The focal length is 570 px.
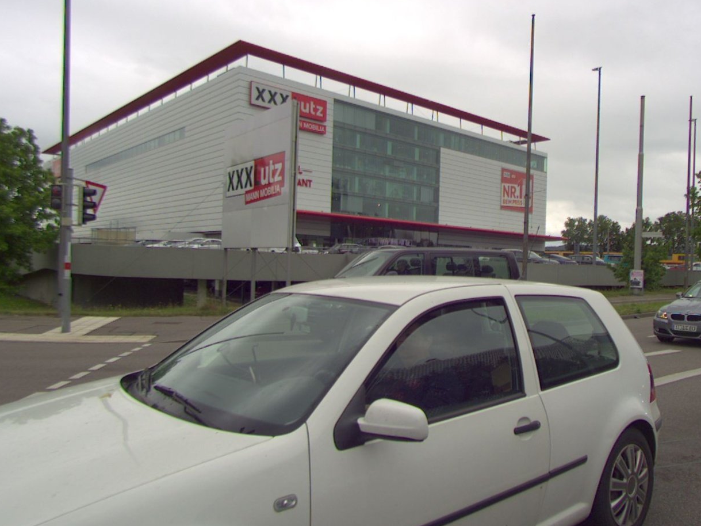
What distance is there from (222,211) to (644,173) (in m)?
20.5

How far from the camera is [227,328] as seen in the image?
320cm

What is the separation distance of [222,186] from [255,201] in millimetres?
2754

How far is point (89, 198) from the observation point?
13.2 meters

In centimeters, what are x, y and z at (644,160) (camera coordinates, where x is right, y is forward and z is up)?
(1474, 2747, 496)

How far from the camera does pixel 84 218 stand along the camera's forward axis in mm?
13118

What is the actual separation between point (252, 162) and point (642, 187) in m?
19.7

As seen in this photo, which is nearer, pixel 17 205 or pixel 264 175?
pixel 264 175

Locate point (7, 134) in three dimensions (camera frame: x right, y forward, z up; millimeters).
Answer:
(-15143, 26887, 5504)

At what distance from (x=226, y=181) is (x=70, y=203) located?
26.2 feet

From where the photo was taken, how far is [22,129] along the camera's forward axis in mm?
27669

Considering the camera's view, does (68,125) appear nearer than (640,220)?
Yes

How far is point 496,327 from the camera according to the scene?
4.39 meters

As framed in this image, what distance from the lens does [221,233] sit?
21017 mm

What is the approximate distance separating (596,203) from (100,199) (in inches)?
1253

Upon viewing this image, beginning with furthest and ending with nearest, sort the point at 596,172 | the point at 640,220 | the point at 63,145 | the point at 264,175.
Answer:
the point at 596,172, the point at 640,220, the point at 264,175, the point at 63,145

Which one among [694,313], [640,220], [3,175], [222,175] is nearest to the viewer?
[694,313]

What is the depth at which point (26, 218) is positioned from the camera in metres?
27.4

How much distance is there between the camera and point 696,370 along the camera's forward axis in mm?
8185

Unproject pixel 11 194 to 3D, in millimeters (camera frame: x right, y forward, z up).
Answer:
(-15387, 27582, 3016)

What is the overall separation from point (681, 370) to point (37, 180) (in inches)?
1096

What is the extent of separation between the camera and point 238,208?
65.3 feet

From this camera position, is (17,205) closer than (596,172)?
Yes
